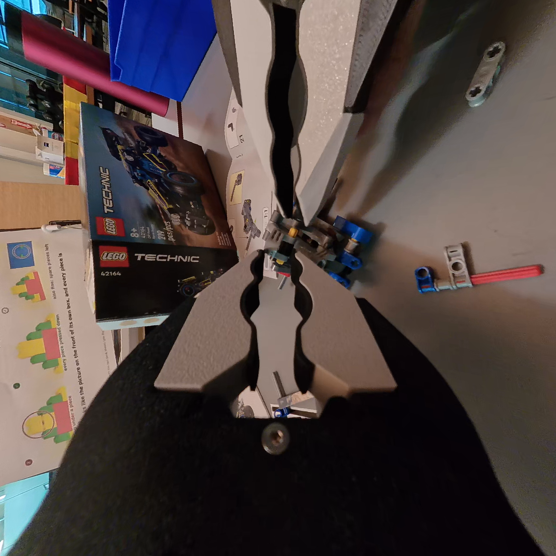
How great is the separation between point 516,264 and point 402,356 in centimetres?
8.9

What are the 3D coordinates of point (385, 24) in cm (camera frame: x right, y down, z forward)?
(3.4, -8.0, 7.3)

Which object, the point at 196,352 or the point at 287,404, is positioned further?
the point at 287,404

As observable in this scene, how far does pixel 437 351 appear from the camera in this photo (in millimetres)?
135

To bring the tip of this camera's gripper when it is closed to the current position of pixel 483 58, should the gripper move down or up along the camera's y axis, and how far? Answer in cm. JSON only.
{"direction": "up", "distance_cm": 9.1}

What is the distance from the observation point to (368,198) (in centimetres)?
16.4

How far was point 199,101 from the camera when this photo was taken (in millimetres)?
363

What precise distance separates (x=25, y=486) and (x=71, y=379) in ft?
18.927

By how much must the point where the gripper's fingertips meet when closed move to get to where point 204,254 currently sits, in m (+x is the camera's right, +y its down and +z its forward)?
(-0.080, -0.011, 0.100)

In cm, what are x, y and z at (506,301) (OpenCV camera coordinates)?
(11.1, 1.1, 11.3)

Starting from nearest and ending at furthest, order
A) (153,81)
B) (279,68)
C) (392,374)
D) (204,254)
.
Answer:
1. (392,374)
2. (279,68)
3. (204,254)
4. (153,81)

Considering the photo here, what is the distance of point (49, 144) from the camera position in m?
1.583

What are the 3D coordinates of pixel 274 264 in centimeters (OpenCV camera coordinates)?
(-0.2, -0.9, 15.2)

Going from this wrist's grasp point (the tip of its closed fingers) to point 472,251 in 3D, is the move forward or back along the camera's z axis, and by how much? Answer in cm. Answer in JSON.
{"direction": "back", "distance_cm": 3.0}

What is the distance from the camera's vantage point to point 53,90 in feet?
5.400

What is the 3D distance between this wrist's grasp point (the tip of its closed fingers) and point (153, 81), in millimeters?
417

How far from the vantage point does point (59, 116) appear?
1726 mm

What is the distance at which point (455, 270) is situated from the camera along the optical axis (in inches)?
4.97

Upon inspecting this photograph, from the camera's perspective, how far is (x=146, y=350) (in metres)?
0.074

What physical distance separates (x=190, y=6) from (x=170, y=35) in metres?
0.047

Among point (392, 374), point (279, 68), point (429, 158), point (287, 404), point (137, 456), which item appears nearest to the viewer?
point (137, 456)

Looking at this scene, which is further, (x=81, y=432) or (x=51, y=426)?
(x=51, y=426)

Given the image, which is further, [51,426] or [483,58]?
[51,426]

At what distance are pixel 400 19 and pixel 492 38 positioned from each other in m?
0.085

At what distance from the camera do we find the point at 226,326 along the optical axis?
0.082 meters

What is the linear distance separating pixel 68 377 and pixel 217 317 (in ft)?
1.030

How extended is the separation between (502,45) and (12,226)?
45.7 centimetres
